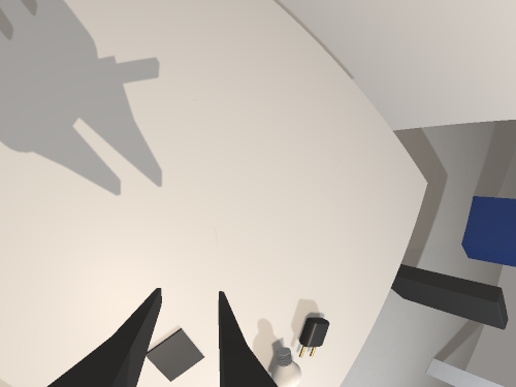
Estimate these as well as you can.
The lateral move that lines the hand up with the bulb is 0.09 meters right.
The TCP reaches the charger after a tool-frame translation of 0.13 meters right, 0.12 meters down and 0.15 meters forward.
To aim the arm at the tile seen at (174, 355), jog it 0.03 meters left and 0.11 meters down.
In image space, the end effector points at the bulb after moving down.
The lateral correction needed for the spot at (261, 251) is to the right.
